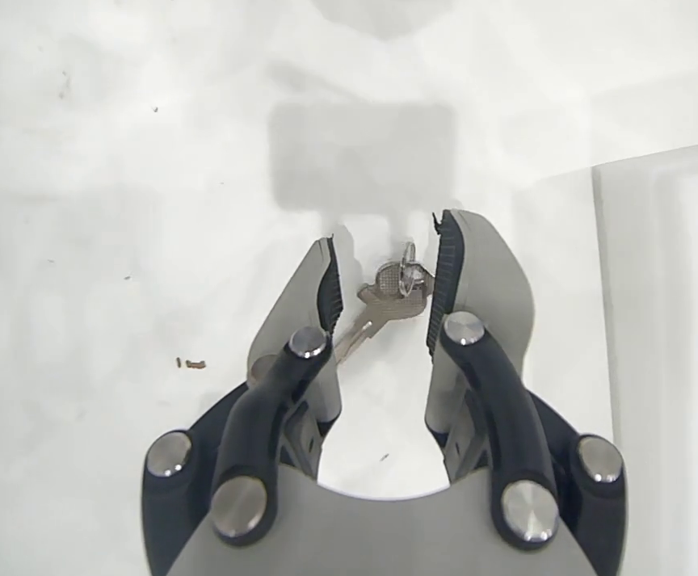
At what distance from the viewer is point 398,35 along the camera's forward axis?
12.8 cm

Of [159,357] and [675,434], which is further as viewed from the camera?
[159,357]

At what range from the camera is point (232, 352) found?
172mm

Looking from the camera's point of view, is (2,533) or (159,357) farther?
(2,533)

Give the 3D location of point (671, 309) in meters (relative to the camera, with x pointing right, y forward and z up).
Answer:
(0.103, 0.110, -0.008)

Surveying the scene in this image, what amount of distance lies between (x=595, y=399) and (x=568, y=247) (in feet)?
0.239

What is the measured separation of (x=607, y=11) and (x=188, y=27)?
0.502ft

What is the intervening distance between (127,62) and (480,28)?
129 millimetres

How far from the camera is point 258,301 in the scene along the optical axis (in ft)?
0.539

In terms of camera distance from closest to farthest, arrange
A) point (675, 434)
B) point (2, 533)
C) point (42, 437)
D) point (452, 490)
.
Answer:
point (452, 490) < point (675, 434) < point (42, 437) < point (2, 533)

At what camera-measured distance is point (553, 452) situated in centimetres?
7.3

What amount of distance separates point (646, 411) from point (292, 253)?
148 millimetres

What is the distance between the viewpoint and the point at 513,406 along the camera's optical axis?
72 mm

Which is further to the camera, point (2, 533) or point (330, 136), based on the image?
point (2, 533)

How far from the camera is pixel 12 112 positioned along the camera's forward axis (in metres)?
0.149

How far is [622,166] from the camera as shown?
12.5cm

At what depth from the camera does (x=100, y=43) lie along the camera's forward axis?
138mm

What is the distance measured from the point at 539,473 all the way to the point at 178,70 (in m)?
0.164

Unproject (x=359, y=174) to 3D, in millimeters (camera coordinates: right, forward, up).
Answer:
(3, 145, 43)

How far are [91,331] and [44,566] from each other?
0.144 m

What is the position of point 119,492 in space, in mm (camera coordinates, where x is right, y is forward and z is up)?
(-107, 199, -95)

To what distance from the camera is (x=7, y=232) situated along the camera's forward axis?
0.164 metres

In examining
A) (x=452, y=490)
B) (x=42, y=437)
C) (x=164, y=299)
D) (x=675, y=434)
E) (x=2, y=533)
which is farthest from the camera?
(x=2, y=533)
